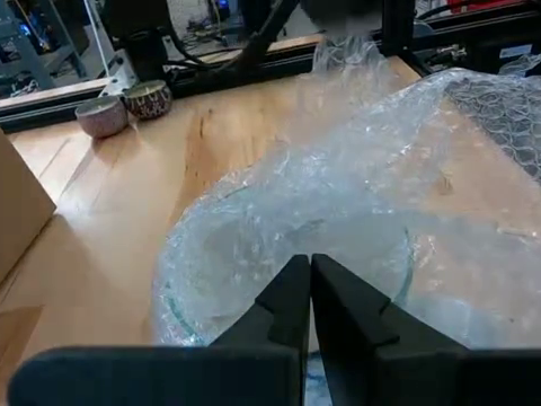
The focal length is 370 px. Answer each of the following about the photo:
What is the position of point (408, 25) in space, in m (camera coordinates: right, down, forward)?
(0.182, -0.234, 0.476)

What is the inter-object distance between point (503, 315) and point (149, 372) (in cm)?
21.9

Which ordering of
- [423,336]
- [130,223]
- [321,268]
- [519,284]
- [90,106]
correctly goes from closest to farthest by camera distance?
[423,336] < [321,268] < [519,284] < [130,223] < [90,106]

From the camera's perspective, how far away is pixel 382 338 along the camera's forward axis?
0.06m

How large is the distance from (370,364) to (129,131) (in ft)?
1.52

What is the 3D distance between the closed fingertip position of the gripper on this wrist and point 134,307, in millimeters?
184

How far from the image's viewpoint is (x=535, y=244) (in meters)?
0.23

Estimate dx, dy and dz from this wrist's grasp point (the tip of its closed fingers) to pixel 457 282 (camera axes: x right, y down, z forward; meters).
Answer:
(0.100, 0.028, 0.106)

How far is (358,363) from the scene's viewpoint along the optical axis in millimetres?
64

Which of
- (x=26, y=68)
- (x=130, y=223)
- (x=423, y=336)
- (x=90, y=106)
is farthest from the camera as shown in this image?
(x=26, y=68)

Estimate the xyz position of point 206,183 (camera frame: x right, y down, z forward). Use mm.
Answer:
(-60, -19, 349)

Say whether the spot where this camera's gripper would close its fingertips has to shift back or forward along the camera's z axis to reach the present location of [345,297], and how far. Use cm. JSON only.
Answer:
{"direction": "back", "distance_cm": 3.4}

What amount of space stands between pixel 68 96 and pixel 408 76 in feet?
1.64

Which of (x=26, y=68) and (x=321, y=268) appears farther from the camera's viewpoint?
(x=26, y=68)

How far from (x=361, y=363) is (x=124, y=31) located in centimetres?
51.4

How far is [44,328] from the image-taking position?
24.9 centimetres

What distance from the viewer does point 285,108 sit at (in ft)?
1.45

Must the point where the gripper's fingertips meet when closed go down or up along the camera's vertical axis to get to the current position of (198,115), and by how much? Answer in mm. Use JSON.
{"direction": "up", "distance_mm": 131}

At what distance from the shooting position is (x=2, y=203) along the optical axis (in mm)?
296

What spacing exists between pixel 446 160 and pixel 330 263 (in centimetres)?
25.2

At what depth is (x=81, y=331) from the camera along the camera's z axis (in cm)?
24.3

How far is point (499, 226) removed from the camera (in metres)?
0.25

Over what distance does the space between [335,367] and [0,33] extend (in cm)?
279.5

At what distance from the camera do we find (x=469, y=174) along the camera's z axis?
290mm

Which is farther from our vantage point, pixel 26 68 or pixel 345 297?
pixel 26 68

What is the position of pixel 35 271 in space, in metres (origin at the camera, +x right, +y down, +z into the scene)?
(-0.190, 0.055, 0.296)

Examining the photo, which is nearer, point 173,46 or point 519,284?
point 519,284
